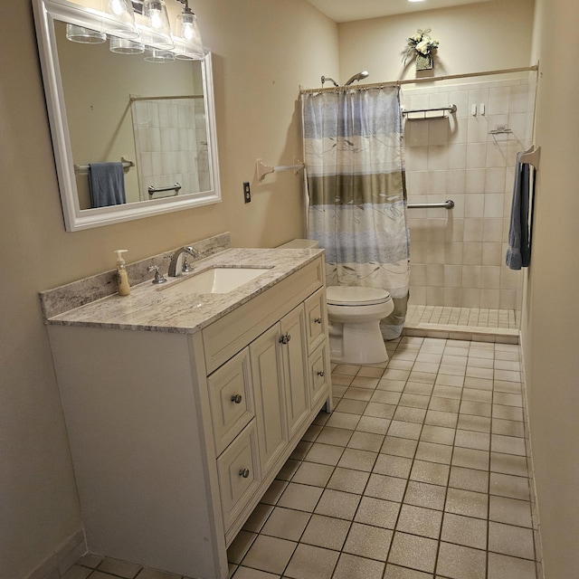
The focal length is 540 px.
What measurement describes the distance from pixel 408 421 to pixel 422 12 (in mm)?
3153

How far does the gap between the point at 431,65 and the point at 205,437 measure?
359cm

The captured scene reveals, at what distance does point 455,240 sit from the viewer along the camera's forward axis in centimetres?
445

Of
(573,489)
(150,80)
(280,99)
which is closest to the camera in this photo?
(573,489)

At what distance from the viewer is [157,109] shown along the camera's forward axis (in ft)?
7.34

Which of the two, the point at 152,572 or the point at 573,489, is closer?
the point at 573,489

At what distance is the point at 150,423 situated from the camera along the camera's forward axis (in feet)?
5.52

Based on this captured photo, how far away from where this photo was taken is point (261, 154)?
10.4ft

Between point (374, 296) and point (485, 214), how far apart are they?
147cm

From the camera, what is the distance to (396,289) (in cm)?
371

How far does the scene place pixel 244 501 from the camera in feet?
6.24

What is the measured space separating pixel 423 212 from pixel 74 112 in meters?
3.25

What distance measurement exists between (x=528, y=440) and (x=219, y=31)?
95.0 inches

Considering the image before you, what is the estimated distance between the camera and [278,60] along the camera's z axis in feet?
10.8

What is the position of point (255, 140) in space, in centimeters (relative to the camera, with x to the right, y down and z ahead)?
(-19, -84, 309)

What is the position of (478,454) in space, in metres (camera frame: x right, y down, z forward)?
(0.83, 0.73, 2.40)

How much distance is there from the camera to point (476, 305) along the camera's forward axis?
14.8 ft

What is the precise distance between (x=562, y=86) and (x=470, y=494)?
1505 mm

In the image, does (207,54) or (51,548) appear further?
(207,54)

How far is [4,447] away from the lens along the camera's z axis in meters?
1.60

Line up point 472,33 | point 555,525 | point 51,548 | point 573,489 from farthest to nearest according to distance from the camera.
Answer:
point 472,33
point 51,548
point 555,525
point 573,489

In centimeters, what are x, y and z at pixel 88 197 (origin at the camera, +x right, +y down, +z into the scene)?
(-69, -31, 187)

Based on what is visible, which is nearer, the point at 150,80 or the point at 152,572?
the point at 152,572
